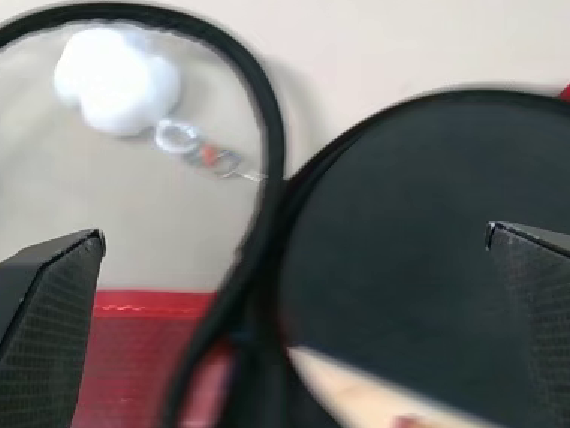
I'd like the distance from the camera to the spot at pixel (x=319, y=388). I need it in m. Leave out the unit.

0.207

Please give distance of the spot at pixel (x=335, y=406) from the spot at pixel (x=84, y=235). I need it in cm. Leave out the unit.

13.1

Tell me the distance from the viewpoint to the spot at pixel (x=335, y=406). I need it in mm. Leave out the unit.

204

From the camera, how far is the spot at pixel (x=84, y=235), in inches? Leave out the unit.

3.9

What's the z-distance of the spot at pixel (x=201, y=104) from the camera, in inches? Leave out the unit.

12.1

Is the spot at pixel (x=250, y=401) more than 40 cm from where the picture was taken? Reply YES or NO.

NO

